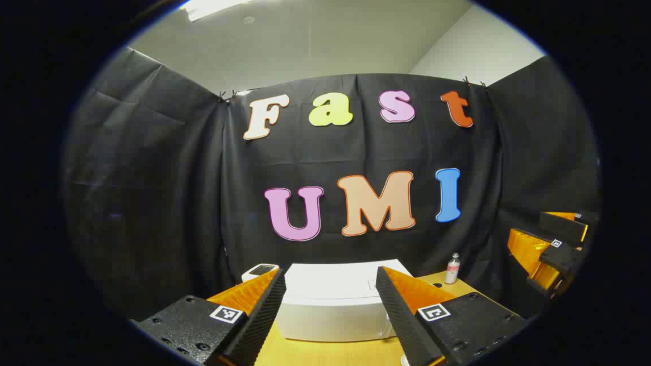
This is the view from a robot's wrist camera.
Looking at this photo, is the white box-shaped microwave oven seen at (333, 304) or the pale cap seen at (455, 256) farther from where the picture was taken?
the pale cap

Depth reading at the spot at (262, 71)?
~1.202 m

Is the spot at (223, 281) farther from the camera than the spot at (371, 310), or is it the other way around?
the spot at (223, 281)

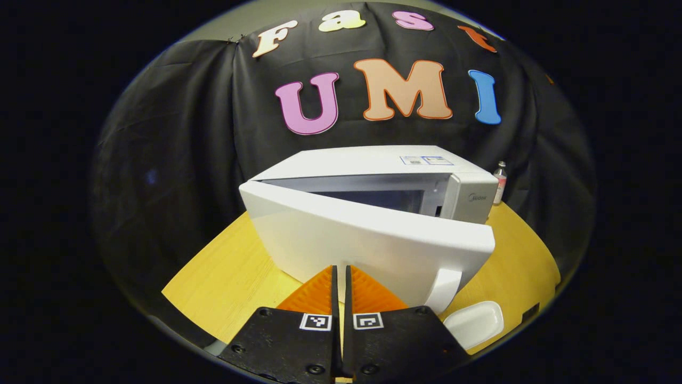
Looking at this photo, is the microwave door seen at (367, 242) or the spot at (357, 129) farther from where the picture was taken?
the spot at (357, 129)

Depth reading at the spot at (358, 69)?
~0.477 m

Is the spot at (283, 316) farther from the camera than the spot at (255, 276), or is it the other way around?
the spot at (255, 276)

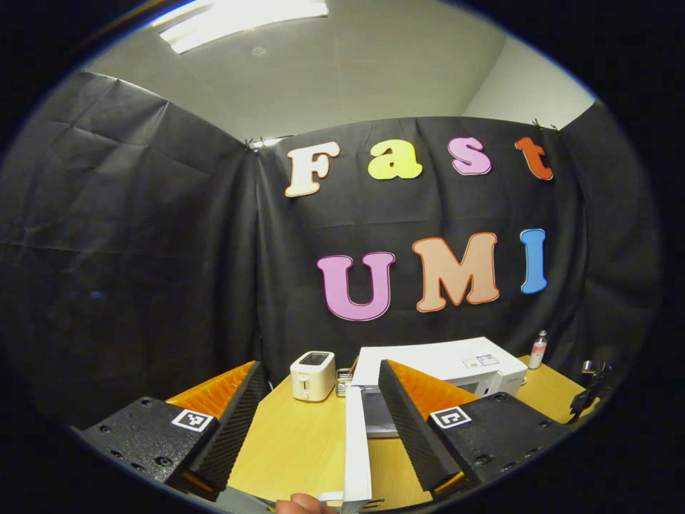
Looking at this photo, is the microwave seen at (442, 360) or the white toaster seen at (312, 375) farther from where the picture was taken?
the white toaster

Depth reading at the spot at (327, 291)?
~0.906 m

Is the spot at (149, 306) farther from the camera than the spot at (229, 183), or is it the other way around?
the spot at (229, 183)

